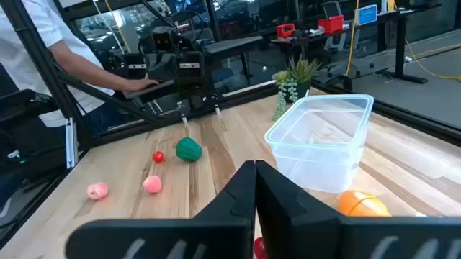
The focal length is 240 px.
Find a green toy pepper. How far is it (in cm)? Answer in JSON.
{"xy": [188, 147], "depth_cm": 47.9}
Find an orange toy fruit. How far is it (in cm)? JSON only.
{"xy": [359, 204], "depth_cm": 25.1}
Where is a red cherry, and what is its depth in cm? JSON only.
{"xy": [157, 157], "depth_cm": 51.4}
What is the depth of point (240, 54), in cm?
127.9
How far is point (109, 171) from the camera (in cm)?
53.9
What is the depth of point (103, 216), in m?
0.390
